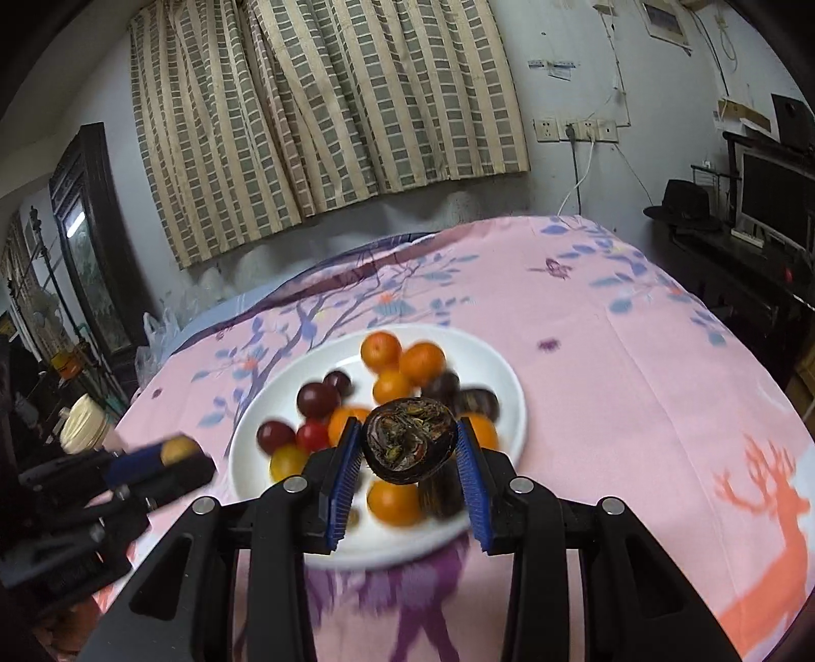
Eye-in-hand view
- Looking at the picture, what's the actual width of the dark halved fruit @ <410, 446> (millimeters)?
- roughly 37 millimeters
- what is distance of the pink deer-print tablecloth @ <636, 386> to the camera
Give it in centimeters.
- roughly 22.2 centimeters
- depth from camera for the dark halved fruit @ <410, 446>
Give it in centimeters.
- roughly 10.9 centimeters
